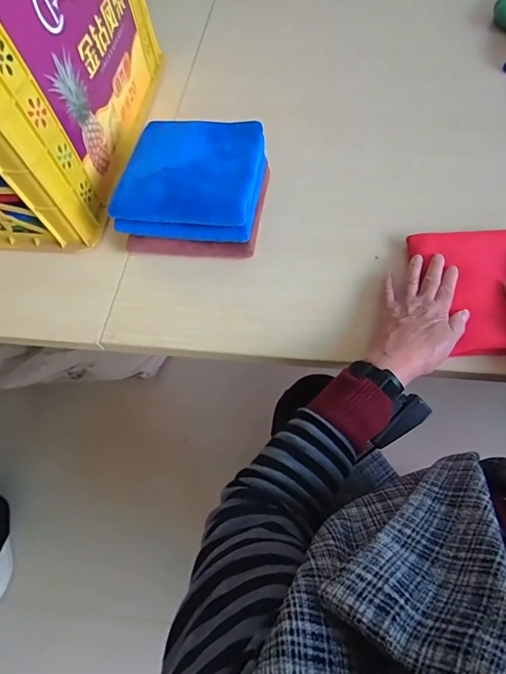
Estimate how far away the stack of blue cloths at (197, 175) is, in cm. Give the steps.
Endpoints: (118, 183), (262, 183)
True size ≈ 19.1 cm
Apparent size = 262 - 118 = 144 px
Focal length ≈ 420 px
Distance = focal length × true size / apparent size = 420 × 19.1 / 144 = 55.7 cm
